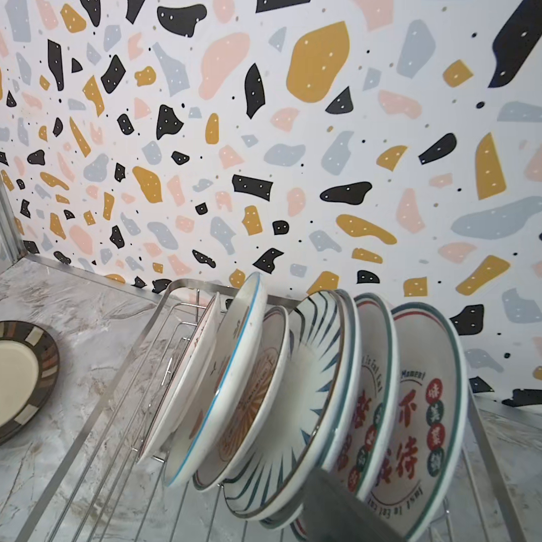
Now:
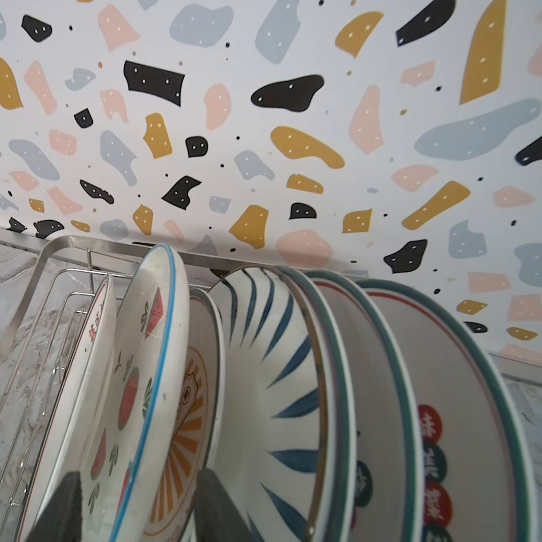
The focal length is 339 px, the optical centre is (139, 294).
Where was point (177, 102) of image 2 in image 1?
[267, 198]
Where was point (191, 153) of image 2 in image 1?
[276, 232]
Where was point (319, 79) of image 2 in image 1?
[368, 184]
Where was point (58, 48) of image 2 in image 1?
[191, 168]
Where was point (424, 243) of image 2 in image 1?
[481, 307]
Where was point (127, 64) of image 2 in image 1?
[235, 176]
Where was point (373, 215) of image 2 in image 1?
[429, 282]
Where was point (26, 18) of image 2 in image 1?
[174, 153]
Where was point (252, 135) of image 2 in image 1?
[322, 220]
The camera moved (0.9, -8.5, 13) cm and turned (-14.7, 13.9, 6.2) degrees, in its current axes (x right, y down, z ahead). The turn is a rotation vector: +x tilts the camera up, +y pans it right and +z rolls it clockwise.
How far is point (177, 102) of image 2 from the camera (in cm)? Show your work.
Same point in image 1: (267, 198)
Lens distortion: small, but non-square pixels can throw off triangulation
Depth by eye: about 29.9 cm
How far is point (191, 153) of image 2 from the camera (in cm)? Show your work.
Same point in image 1: (276, 232)
Lens distortion: small, but non-square pixels can throw off triangulation
Depth by eye: about 32.9 cm
